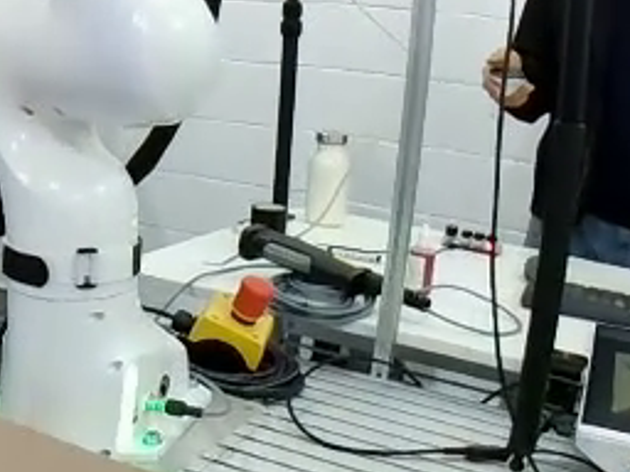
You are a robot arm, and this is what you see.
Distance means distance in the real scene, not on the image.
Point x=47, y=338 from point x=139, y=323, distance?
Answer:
distance from point x=47, y=338 to point x=139, y=323 is roughly 8.1 cm
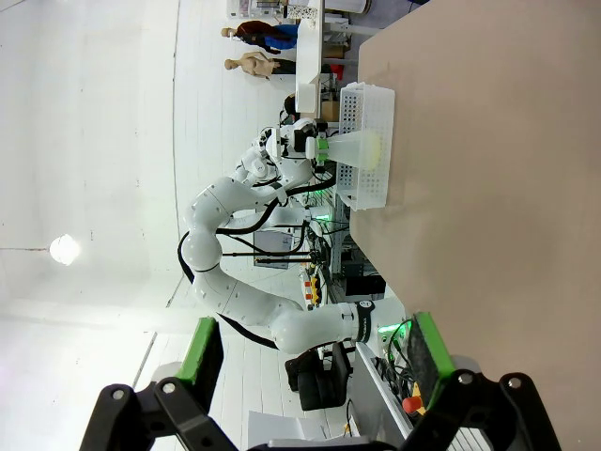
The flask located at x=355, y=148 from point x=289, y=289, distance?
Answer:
distance from the flask located at x=355, y=148 to point x=289, y=289 is roughly 347.1 cm
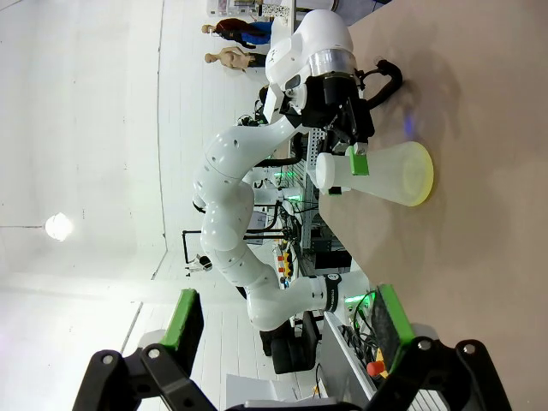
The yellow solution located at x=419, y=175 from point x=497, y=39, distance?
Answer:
distance from the yellow solution located at x=419, y=175 to point x=497, y=39 is roughly 25.0 cm
